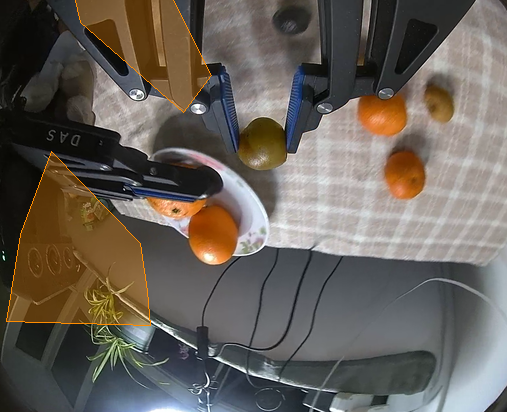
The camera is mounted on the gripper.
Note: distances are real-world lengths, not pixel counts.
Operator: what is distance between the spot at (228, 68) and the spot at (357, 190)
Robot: Around 16.2 centimetres
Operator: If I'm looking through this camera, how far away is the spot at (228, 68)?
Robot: Around 14.2 centimetres
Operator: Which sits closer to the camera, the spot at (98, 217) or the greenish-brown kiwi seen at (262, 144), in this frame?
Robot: The greenish-brown kiwi seen at (262, 144)
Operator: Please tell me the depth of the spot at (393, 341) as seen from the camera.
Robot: Around 23.7 centimetres
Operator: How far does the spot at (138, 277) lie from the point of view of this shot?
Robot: Around 47.5 centimetres
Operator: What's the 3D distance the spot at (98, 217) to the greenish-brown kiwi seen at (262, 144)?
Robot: Around 90.2 centimetres
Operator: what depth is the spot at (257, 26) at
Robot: Around 10.7 centimetres
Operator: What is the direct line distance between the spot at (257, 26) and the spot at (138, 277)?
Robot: Around 58.7 centimetres
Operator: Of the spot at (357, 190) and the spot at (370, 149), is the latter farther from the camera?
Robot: No
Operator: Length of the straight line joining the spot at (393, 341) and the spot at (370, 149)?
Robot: Around 33.6 centimetres
